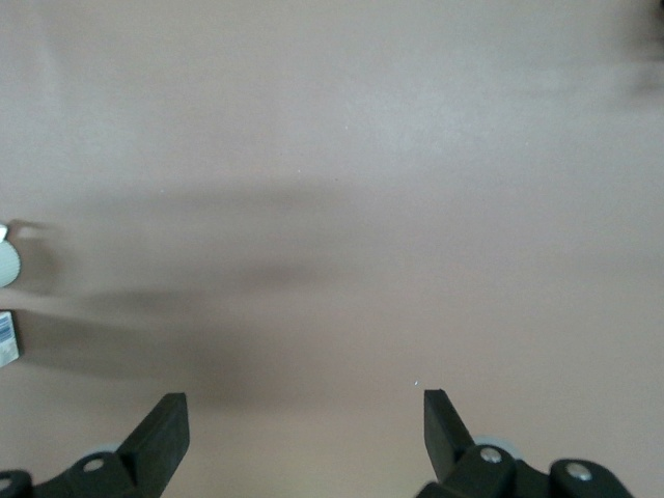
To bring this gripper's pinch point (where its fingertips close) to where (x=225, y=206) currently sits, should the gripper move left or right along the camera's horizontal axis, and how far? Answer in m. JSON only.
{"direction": "left", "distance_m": 0.134}

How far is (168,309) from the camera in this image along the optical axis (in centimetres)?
57.2

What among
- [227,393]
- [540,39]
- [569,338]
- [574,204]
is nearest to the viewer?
[540,39]

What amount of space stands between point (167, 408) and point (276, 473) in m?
0.58

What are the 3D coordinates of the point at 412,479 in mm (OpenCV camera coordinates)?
(121, 357, 621)

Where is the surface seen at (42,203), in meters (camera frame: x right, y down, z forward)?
(-0.400, -0.064, 0.543)

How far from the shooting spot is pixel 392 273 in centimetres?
54.2

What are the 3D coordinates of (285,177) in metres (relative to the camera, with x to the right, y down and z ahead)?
(-0.063, -0.094, 0.519)

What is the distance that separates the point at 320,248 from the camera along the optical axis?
53.9 cm

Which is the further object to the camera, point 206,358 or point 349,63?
point 206,358

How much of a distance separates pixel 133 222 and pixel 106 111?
145mm

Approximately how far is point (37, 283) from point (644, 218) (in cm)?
83.1

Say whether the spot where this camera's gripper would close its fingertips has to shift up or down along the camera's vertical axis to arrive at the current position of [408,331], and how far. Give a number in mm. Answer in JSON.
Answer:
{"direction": "down", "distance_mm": 53}

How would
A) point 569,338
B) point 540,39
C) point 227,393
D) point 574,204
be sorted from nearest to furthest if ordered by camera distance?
point 540,39 → point 574,204 → point 569,338 → point 227,393

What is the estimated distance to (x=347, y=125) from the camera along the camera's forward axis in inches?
19.66

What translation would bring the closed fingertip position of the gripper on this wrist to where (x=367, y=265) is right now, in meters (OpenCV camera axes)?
(0.055, -0.040, 0.377)

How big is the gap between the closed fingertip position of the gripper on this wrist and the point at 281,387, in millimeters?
457

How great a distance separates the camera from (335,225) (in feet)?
1.74

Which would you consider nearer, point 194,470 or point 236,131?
point 236,131

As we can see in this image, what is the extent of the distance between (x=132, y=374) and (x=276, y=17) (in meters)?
0.54

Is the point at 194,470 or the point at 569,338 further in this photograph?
the point at 194,470

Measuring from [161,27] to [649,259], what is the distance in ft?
2.25

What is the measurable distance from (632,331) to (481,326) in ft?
0.67

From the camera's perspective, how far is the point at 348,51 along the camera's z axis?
0.48m

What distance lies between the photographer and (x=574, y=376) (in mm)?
566

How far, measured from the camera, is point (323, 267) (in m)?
0.55

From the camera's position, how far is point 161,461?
0.12m
